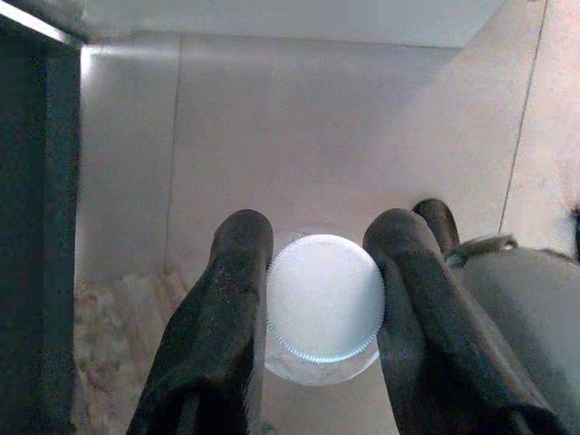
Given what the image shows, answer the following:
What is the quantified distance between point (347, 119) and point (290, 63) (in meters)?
0.131

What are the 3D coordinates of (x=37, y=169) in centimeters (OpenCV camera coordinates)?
(-44.5, -8.1, 63.9)

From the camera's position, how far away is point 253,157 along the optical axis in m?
0.641

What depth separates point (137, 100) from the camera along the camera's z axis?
65.8cm

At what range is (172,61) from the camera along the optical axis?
639 mm

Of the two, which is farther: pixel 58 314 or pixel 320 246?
pixel 58 314

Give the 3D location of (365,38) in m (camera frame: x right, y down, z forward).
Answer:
(0.113, -0.278, 0.575)

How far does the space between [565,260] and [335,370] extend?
189 mm

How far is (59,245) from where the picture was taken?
2.266ft

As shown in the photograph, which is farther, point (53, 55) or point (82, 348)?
point (82, 348)

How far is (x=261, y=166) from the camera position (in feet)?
2.103

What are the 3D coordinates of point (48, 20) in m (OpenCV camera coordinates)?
(-0.388, -0.311, 0.583)

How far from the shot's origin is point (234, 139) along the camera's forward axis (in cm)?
64.2

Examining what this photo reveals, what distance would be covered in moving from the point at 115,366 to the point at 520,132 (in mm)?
850

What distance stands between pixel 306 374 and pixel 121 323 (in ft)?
2.390

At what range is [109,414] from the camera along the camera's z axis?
0.755 m

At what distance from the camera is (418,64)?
58.0 centimetres

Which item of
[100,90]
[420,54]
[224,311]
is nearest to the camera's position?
[224,311]

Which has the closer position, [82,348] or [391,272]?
[391,272]

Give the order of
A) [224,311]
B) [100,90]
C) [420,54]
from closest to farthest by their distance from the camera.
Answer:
[224,311]
[420,54]
[100,90]

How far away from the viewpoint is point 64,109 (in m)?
0.650

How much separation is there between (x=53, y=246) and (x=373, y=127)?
2.032ft

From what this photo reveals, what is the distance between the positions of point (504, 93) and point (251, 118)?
405 mm
